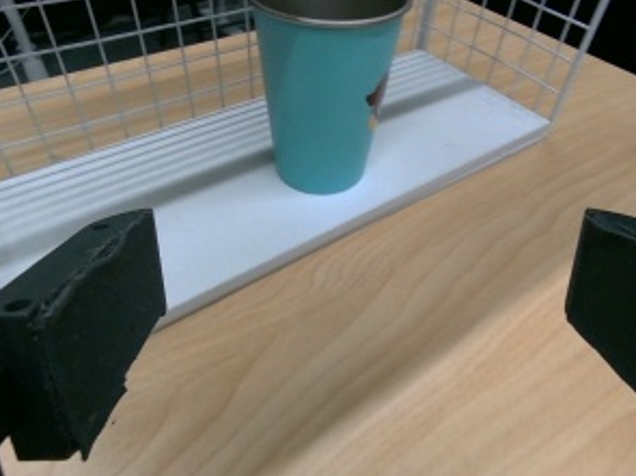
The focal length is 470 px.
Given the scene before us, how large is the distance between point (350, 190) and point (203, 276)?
0.12 metres

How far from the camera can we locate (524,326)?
258mm

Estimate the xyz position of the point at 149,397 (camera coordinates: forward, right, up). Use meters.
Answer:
(0.221, -0.079, -0.075)

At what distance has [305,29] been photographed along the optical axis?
227mm

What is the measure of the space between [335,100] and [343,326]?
0.12 m

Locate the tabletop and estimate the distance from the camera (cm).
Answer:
(436, 347), 24.6 cm

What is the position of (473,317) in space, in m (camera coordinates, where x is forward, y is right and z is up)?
(0.261, 0.088, -0.045)

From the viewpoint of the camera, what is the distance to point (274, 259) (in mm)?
277

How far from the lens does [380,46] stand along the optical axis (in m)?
0.24

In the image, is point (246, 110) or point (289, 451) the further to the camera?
point (246, 110)

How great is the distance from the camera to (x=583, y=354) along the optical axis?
0.25m

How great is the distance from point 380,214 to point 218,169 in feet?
0.39

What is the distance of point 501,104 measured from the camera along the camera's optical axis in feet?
1.38

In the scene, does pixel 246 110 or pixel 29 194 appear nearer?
pixel 29 194

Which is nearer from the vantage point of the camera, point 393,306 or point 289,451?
point 289,451

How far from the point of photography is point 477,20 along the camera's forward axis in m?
0.57

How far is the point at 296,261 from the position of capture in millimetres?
284

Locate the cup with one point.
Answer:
(324, 80)

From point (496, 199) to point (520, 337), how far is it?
0.12 metres
